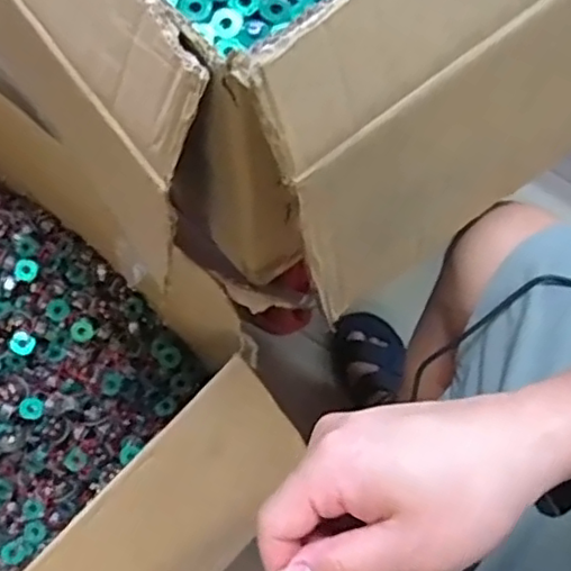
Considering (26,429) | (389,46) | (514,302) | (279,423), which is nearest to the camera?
(389,46)

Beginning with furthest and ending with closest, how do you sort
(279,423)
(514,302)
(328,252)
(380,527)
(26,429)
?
1. (26,429)
2. (279,423)
3. (514,302)
4. (328,252)
5. (380,527)

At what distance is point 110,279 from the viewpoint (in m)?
1.062

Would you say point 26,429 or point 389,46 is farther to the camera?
point 26,429

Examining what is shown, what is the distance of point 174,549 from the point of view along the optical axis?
2.252 feet

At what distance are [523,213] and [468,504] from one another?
1.556ft

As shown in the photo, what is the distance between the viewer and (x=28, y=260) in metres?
1.046

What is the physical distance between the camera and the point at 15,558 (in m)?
0.998

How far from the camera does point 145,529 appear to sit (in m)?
0.661

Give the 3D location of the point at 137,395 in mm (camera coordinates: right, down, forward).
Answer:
(-224, 166, 1041)

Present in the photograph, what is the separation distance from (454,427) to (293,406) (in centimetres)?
84.8

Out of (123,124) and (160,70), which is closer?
(160,70)

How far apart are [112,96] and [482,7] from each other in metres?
0.240

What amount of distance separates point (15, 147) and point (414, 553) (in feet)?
3.038

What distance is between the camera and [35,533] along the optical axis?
101.2 centimetres

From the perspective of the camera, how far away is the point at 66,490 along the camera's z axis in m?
1.016

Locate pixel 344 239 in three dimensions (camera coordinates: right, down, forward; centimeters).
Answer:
(4.4, -3.3, 53.7)

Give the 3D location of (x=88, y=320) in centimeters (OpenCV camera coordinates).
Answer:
(-29.7, 5.4, 104.4)

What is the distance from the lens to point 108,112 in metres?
0.459

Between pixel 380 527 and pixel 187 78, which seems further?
pixel 187 78

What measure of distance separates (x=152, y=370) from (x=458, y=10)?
2.365ft

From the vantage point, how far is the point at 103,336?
1046 mm

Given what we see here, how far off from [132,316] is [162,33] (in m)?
0.713
